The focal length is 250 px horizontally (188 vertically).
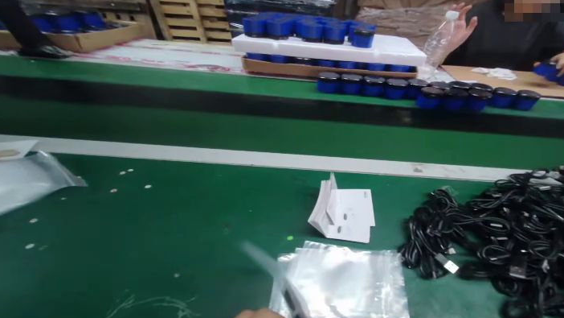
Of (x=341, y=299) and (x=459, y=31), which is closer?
(x=341, y=299)

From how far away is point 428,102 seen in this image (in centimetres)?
57.3

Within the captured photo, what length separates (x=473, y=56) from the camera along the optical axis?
844 millimetres

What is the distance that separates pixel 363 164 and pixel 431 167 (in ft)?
0.394

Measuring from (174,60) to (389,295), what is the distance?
0.919 meters

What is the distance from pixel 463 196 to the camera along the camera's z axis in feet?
1.074

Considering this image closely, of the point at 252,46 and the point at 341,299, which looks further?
the point at 252,46

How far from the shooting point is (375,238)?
0.291 metres

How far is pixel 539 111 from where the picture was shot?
1.851ft

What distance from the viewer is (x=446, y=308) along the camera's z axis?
22.8 centimetres

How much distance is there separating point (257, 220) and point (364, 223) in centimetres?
13.5

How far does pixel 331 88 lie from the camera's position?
648mm

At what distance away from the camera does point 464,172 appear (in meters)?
0.368

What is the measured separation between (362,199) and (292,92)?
430 millimetres

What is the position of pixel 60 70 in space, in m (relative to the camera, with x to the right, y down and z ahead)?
(-0.547, -0.299, 0.779)

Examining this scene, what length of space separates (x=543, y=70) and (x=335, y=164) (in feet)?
2.717

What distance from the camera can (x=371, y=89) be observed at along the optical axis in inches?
24.80

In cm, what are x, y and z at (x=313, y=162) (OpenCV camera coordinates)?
(5.3, 0.7, 41.2)

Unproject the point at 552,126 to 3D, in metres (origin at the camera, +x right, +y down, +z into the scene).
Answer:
(0.814, -0.129, 0.595)

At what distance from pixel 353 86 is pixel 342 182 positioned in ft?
1.360
